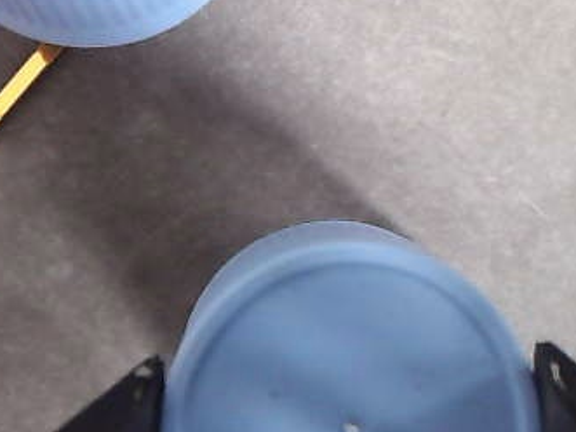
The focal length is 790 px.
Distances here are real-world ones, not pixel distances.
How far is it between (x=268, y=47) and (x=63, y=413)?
128 millimetres

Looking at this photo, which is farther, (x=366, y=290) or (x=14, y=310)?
(x=14, y=310)

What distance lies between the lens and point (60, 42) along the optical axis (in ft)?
0.652

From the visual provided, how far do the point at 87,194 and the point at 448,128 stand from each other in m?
0.115

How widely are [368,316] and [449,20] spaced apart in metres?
0.166

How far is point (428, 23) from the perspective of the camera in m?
0.255

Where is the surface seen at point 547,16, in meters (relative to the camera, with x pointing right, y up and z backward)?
(0.086, 0.066, -0.255)

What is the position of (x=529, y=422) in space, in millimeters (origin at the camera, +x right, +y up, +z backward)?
(35, -30, -113)

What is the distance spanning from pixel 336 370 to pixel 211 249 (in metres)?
0.136

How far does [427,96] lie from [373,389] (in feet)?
0.509

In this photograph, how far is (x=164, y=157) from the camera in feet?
0.821

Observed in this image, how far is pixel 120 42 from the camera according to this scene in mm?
200

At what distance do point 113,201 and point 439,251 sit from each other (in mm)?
102

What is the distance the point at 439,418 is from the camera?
11.4cm

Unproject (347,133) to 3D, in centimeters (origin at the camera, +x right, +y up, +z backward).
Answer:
(1.9, 2.7, -25.1)

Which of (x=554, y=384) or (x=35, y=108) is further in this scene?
(x=35, y=108)

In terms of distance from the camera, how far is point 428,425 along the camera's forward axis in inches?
4.49

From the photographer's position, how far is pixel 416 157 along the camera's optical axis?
0.821 ft

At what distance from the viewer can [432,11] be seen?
10.05 inches

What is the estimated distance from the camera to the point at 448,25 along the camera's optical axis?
255mm

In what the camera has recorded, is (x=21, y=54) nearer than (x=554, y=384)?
No
